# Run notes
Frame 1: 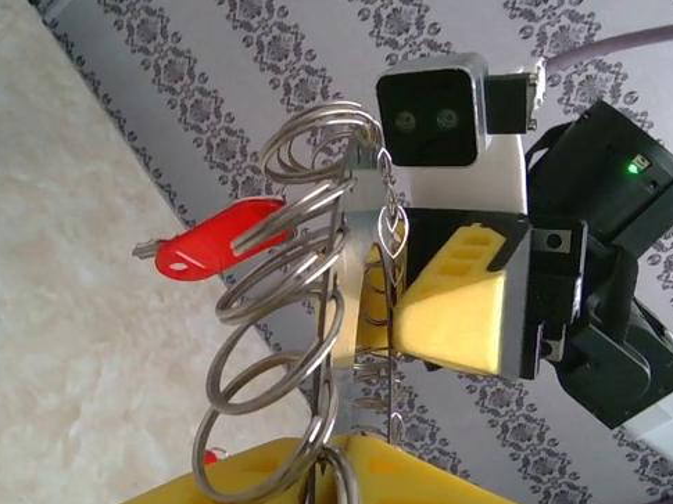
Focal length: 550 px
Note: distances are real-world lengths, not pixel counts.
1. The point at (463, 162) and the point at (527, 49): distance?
44.6 cm
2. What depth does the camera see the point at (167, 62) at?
70.2 cm
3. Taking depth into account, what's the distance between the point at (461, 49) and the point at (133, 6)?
41.2 cm
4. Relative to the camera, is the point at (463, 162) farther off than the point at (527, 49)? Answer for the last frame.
No
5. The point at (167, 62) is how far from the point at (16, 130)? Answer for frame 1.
24.4 cm
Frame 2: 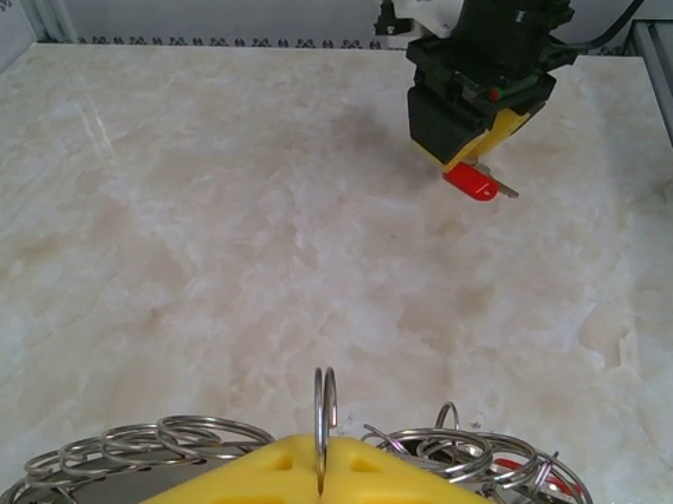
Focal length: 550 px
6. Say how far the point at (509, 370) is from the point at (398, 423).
7.4 cm
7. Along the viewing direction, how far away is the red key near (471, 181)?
43.0 cm
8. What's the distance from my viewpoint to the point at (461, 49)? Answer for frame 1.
61.9 cm
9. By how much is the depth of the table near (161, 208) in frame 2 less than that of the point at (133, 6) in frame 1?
24.6 cm
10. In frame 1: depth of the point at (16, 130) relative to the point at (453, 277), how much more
33.9 cm
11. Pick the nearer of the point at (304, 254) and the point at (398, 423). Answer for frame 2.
The point at (398, 423)
